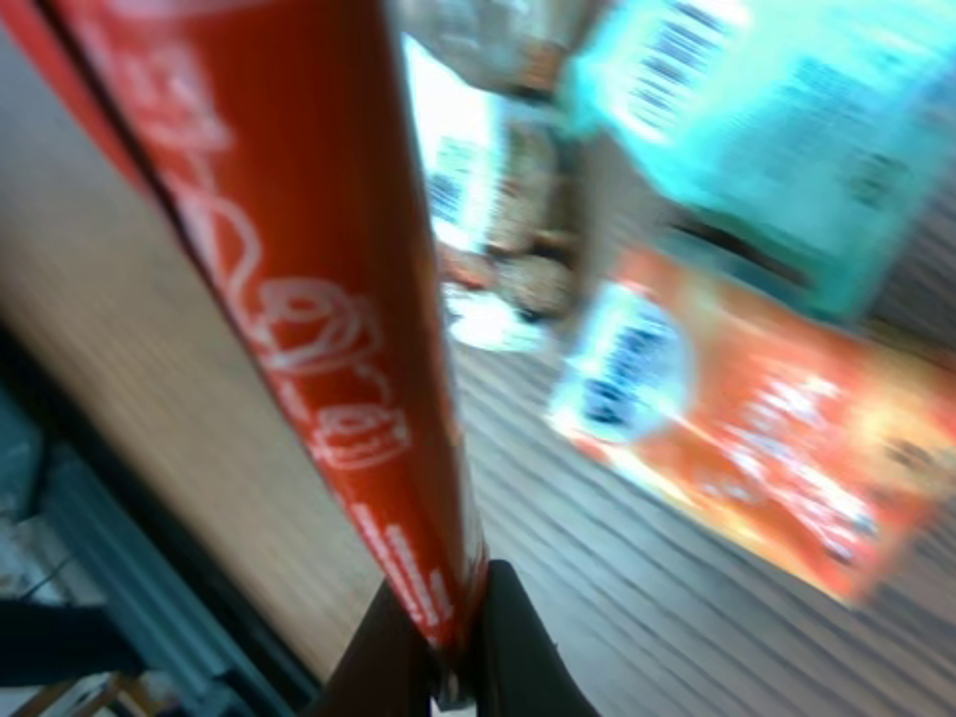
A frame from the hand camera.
A gripper closing on the orange pack at (801, 431) needs an opening of about 5.0cm.
The range from the camera to the teal packet is 12.3cm.
The photo places the orange pack at (801, 431) at a depth of 12.9cm.
